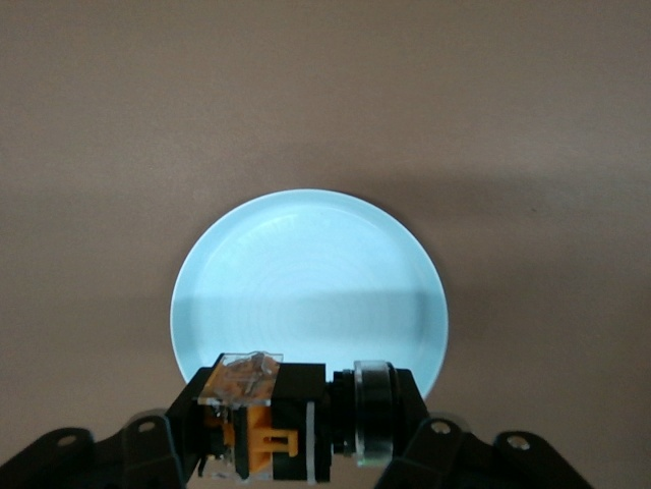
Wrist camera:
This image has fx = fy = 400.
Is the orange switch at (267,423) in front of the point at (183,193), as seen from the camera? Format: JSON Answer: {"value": true}
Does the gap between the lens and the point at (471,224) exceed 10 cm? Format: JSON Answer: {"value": true}
